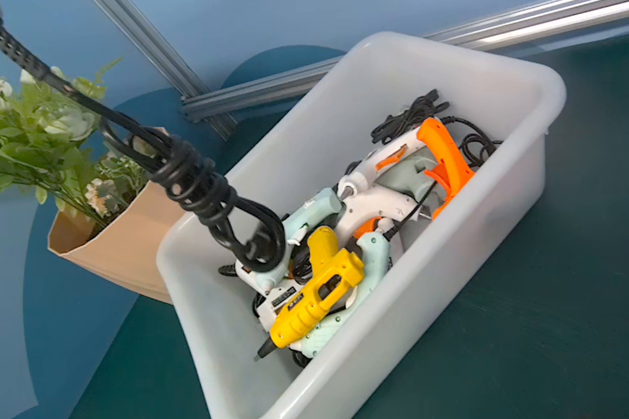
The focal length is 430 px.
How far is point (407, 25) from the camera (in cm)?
62.0
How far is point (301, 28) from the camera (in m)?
0.68
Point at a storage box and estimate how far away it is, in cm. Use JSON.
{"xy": [313, 393], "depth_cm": 31.6}
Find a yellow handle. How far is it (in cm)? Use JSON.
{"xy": [338, 266], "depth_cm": 41.9}
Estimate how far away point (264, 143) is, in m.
0.55
